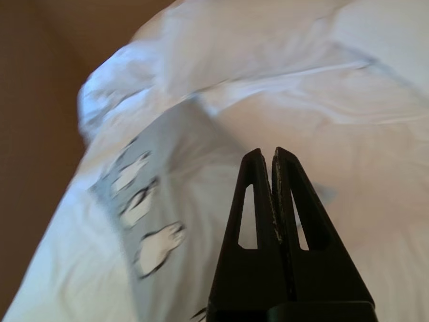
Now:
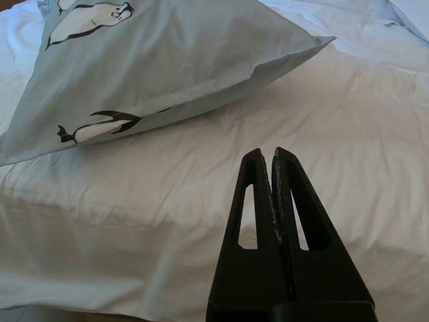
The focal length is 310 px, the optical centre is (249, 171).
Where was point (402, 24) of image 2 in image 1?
[375, 64]
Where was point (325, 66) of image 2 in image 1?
[329, 151]
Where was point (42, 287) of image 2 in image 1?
out of view
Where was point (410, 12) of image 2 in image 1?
[380, 56]
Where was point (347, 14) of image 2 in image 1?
[325, 70]
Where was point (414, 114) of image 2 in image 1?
[421, 180]
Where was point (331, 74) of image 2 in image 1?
[337, 158]
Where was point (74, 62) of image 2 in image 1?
[164, 290]
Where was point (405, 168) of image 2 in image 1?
out of view
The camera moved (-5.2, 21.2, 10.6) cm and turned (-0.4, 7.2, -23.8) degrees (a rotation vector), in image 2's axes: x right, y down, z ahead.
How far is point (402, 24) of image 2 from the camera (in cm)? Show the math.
Match in image 1: (375, 64)
Lens distortion: small
Without the rotation = (375, 64) rotated by (0.4, -7.2, 23.8) degrees = (364, 116)
Parallax in y = 116 − 24 = 92 px
Pixels from centre = 116 − 171 = -55 px
Depth = (focal length × move down − pixels from centre × move ahead) / parallax = (310 × 21.2 − (-55) × 10.6) / 92 = (6572 − (-583)) / 92 = 7155 / 92 = 77.8 cm
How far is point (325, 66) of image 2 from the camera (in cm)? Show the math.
Match in image 1: (329, 151)
Lens distortion: small
Without the rotation = (329, 151) rotated by (0.4, -7.2, 23.8) degrees = (291, 175)
Parallax in y = 175 − 66 = 109 px
Pixels from centre = 175 − 171 = 4 px
Depth = (focal length × move down − pixels from centre × move ahead) / parallax = (310 × 21.2 − 4 × 10.6) / 109 = (6572 − 42.4) / 109 = 6529.6 / 109 = 59.9 cm
